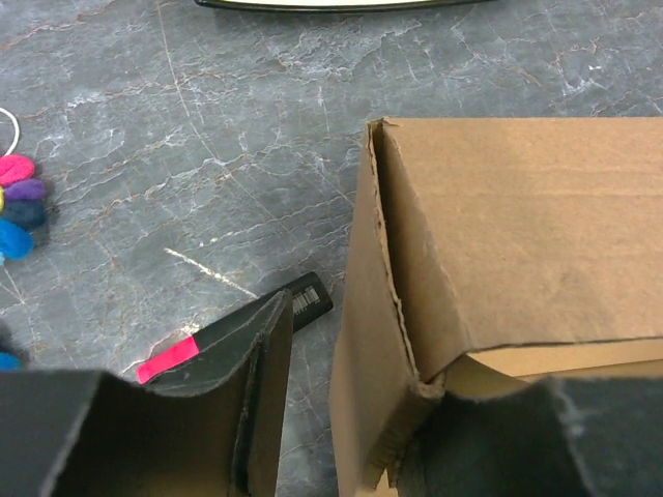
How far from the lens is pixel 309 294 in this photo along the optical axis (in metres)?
0.222

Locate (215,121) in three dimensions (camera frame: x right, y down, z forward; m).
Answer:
(-0.071, -0.075, 0.235)

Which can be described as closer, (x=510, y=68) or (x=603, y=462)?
(x=603, y=462)

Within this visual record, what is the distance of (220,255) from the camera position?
0.228m

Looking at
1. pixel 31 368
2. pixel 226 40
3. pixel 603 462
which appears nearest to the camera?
pixel 603 462

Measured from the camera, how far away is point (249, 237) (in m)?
0.232

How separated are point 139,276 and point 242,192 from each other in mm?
73

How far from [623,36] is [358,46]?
0.641 ft

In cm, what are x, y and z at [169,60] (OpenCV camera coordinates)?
(-9.8, -11.1, 23.5)

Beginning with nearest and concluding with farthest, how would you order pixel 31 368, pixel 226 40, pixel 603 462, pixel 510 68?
pixel 603 462
pixel 31 368
pixel 226 40
pixel 510 68

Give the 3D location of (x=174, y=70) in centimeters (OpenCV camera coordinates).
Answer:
(-9.5, -10.4, 23.5)

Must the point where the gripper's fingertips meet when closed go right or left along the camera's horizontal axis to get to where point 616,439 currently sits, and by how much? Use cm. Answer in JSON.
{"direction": "right", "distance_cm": 2.3}

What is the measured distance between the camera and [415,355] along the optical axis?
0.088 meters

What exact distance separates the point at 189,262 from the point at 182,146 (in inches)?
2.62

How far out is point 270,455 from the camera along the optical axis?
98 mm

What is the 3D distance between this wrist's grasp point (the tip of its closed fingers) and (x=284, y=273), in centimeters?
8.9

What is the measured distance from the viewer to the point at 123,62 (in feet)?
0.756

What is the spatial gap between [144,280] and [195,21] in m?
0.155

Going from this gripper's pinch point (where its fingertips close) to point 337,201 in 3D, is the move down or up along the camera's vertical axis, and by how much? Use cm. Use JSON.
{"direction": "up", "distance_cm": 4.7}

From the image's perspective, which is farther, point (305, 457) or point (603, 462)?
point (305, 457)

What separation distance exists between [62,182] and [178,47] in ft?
0.333

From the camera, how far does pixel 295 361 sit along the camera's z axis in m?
0.229

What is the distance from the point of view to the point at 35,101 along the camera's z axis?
221 mm

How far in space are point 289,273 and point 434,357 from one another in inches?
6.14

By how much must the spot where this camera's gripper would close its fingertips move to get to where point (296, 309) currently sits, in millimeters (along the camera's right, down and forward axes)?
(-20, 13, 70)

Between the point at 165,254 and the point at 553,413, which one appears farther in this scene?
the point at 165,254

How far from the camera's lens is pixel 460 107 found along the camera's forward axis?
0.858ft
